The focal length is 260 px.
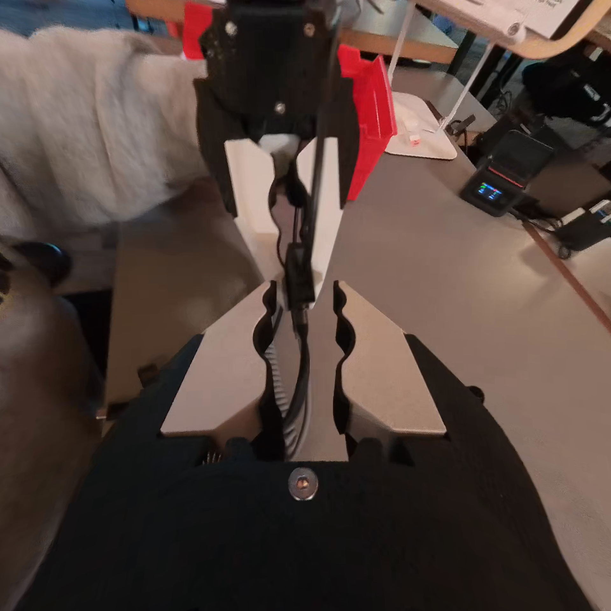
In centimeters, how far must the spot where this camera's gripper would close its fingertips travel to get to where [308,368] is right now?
5.2

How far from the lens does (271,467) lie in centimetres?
5.2

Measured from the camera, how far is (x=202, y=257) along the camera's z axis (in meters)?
0.283

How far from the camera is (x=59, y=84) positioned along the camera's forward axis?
0.612 ft

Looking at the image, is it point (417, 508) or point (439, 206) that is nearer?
point (417, 508)

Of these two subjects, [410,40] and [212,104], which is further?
[410,40]

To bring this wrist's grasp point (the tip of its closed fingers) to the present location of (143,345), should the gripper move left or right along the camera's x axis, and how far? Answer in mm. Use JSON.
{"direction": "left", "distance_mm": 145}

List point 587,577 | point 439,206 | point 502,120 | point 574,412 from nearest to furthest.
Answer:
point 587,577
point 574,412
point 439,206
point 502,120

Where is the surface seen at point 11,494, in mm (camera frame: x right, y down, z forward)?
(-208, 134, 182)

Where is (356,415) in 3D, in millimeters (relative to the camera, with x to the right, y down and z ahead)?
(14, 30, 70)

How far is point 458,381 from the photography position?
0.076 metres

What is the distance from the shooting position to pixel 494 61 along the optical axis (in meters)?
1.683

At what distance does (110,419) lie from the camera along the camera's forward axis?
197 mm

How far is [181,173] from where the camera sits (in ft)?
0.764

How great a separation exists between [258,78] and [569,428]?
408 mm

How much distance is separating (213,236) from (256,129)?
0.173 meters

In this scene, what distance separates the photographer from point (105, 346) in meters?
0.360

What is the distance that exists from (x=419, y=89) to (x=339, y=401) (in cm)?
79.9

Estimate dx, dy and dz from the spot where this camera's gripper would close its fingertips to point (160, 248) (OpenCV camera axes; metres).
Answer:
(-0.158, -0.048, 0.126)

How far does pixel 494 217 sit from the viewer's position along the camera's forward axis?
416 mm

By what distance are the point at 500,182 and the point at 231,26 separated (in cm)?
41.3

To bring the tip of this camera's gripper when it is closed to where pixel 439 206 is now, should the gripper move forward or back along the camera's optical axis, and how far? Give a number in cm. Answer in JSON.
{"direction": "forward", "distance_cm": 25.2}

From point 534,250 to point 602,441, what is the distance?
0.263 metres

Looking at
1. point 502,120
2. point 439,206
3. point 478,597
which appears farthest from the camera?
point 502,120

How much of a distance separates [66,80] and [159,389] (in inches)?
10.01

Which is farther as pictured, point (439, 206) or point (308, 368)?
point (439, 206)

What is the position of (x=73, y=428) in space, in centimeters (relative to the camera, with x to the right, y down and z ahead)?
(-21.9, 11.6, 24.2)
